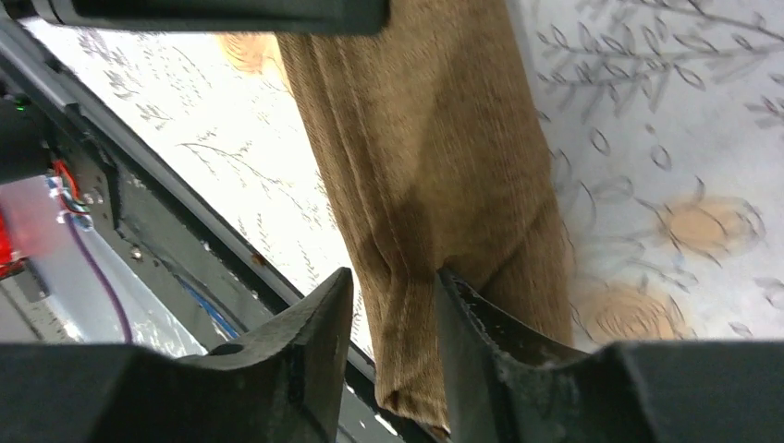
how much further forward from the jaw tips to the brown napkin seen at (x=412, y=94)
Approx. 31 millimetres

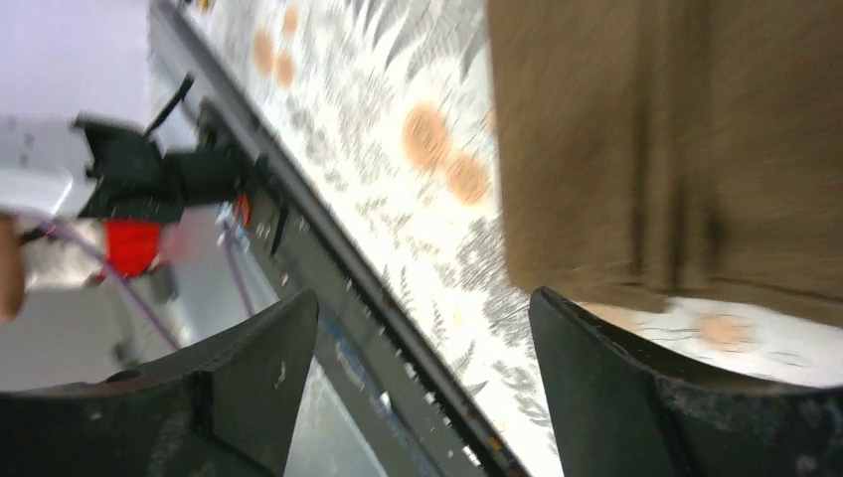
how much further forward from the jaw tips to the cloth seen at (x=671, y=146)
Approx. 51 millimetres

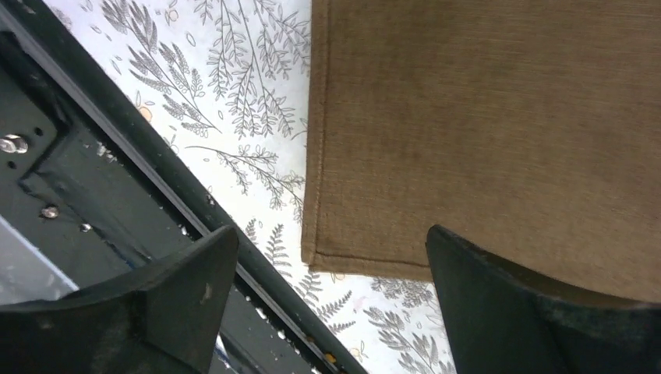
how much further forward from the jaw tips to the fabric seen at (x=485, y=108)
Approx. 73 millimetres

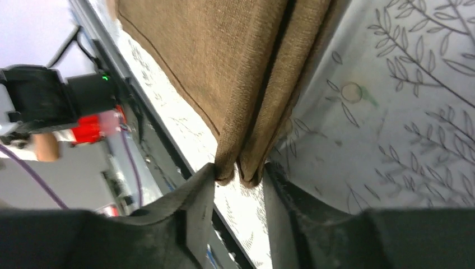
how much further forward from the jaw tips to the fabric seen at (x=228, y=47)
Approx. 46 millimetres

